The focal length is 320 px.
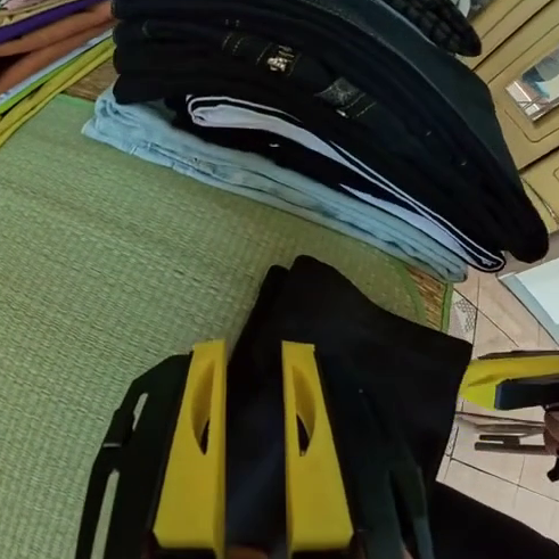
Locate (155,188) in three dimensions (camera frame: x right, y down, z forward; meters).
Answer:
(-0.133, -0.105, 0.338)

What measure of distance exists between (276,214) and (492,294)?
1776 mm

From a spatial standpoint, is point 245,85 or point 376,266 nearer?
point 245,85

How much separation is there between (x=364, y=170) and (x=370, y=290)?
0.146 metres

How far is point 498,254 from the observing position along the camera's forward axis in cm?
37.4

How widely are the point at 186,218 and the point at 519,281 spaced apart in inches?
78.44

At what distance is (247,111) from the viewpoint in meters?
0.268

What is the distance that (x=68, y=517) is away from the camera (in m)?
0.191

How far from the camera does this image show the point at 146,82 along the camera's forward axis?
0.862 ft

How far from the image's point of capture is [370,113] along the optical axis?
0.261 m

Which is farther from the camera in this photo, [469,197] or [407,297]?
[407,297]

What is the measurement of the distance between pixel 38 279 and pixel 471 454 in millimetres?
1766

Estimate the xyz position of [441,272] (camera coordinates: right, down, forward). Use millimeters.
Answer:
(224, -18, 422)

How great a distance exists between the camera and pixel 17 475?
0.188 metres

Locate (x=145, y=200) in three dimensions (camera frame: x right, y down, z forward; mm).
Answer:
(-141, -90, 328)

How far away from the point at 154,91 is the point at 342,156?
18.6cm

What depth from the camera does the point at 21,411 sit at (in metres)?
0.212

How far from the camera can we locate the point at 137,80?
0.858 feet

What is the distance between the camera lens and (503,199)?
0.307m

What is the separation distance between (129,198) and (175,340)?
0.164 m
